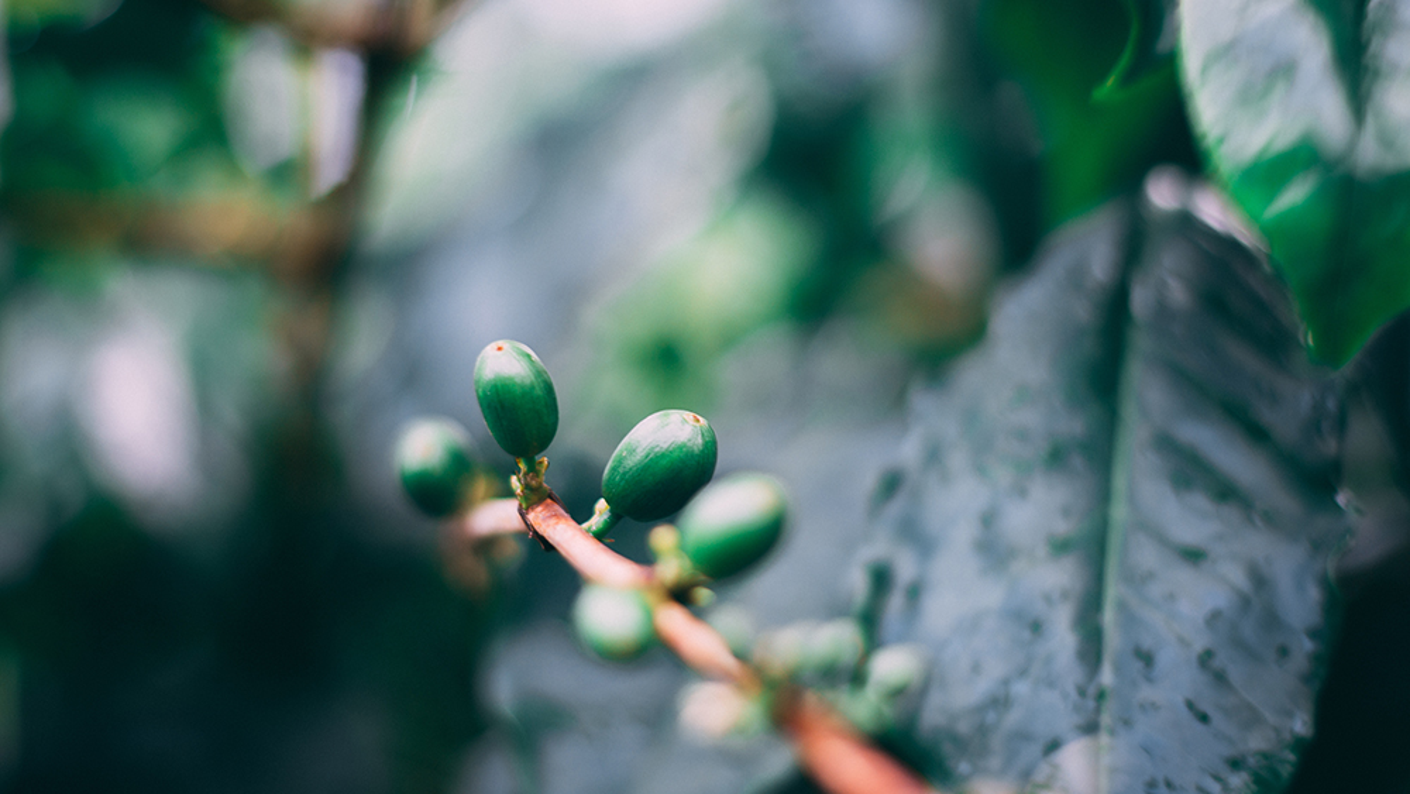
pixel (x=1152, y=656) compared to pixel (x=712, y=552), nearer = Pixel (x=712, y=552).
the unripe coffee cherry @ (x=516, y=398) z-depth = 104 millimeters.
distance between the unripe coffee cherry @ (x=516, y=398) and pixel (x=1396, y=231) = 114 millimeters.
pixel (x=1375, y=69) depth = 121 millimeters.
depth reading for pixel (x=1396, y=231) = 117 millimeters.
